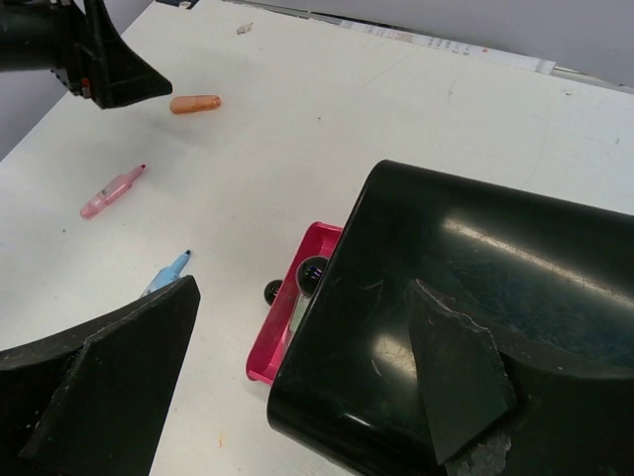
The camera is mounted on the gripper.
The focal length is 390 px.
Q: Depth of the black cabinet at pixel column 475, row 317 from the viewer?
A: 10.6 centimeters
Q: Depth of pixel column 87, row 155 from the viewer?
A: 62.7 centimeters
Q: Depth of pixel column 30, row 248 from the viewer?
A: 57.2 centimeters
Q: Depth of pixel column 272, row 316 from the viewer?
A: 39.3 centimeters
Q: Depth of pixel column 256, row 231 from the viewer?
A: 48.3 centimeters
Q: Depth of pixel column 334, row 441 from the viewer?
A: 20.5 centimeters
